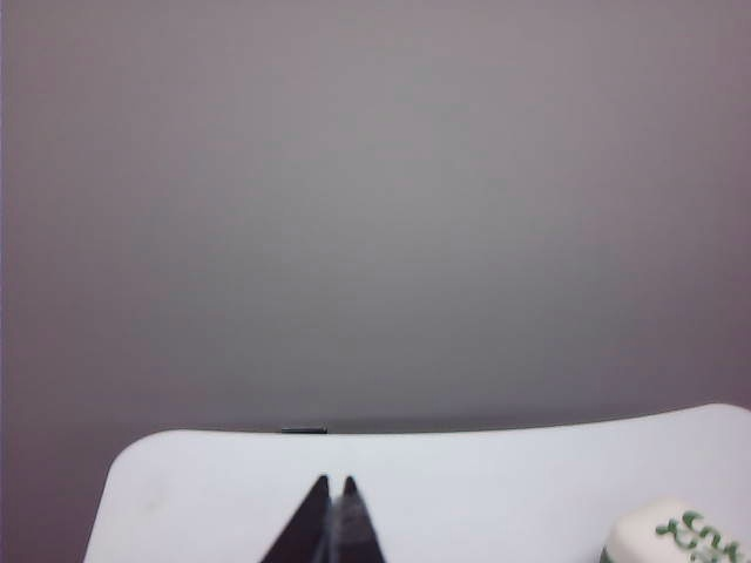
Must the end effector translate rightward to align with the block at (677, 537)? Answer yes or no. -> Yes.
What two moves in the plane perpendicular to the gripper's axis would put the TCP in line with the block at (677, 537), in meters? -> 0.209 m right / 0.253 m down.
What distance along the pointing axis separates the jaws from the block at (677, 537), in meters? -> Around 0.175 m.
